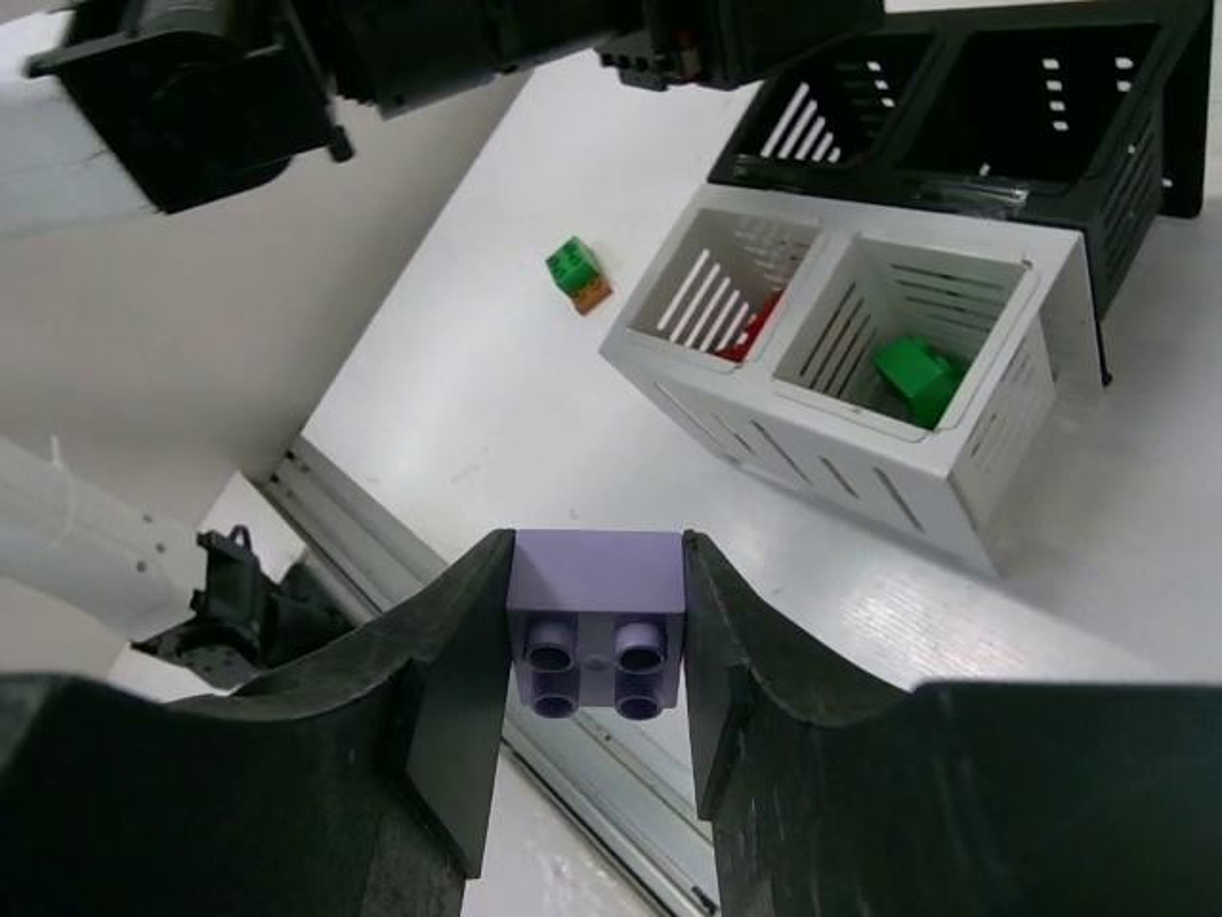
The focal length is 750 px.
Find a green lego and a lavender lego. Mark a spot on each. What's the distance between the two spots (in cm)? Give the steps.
Green lego: pixel (919, 375), depth ≈ 34.2 cm
Lavender lego: pixel (596, 597), depth ≈ 12.9 cm
Difference across the image ≈ 15.1 cm
Depth difference = 34.2 - 12.9 = 21.3 cm
Total distance = √(difference across the image² + depth difference²) = √(15.1² + 21.3²) = 26.1 cm
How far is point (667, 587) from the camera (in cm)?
12.9
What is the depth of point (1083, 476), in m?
0.353
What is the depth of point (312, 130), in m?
0.253
